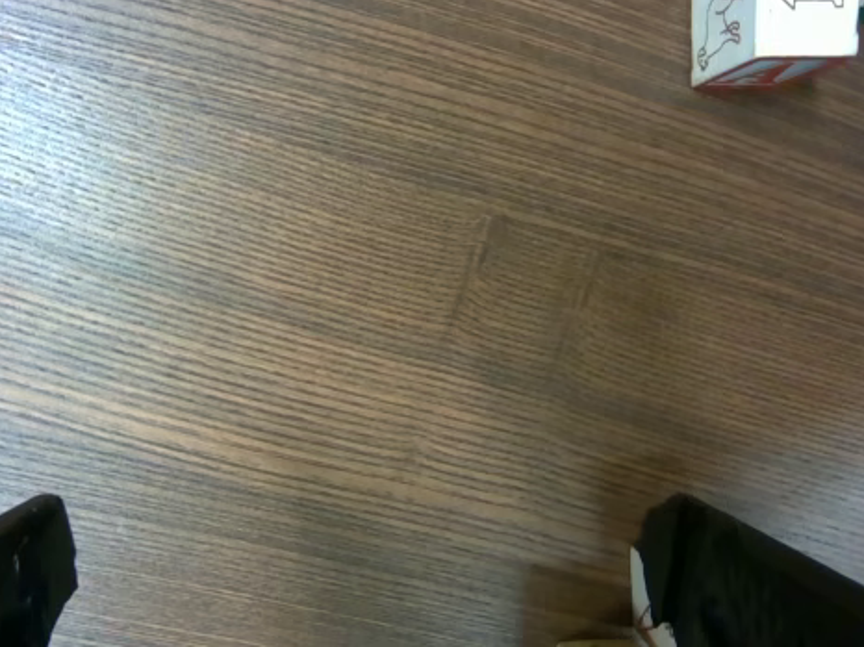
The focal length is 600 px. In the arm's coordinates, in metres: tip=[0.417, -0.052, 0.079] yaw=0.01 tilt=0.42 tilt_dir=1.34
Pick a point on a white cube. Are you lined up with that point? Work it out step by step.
White cube: pixel (772, 25)
Spot straight below the gripper: (336, 410)
Offset right in the image ≈ 0.115 m
Offset up in the image ≈ 0.110 m
Image right, in the arm's axes = (cos(yaw), sin(yaw)) = (cos(0.01), sin(0.01)) = (1.000, 0.010)
Image up, in the arm's axes = (-sin(yaw), cos(yaw)) = (-0.010, 1.000)
Move = offset right · image right + offset up · image up = 0.115 · (1.000, 0.010) + 0.110 · (-0.010, 1.000) = (0.114, 0.111) m
Target = tip + move = (0.417, -0.052) + (0.114, 0.111) = (0.531, 0.059) m
Distance to move = √(0.114² + 0.111²) = 0.159 m
Lined up (within 0.02 m)? 0.159 ≥ 0.02, so no
